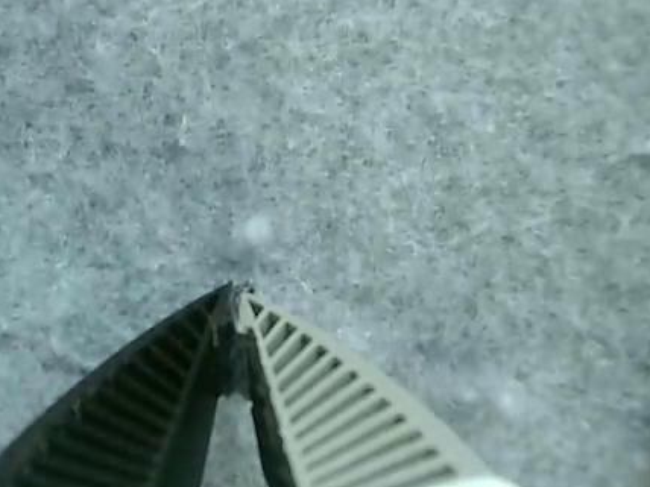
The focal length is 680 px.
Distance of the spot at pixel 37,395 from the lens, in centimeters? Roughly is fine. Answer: 13
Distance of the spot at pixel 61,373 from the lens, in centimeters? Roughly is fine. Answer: 13
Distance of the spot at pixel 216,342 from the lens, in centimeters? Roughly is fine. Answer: 12
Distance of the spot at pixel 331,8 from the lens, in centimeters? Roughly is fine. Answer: 14
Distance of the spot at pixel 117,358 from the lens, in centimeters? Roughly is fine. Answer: 10
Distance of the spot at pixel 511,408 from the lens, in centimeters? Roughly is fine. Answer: 14
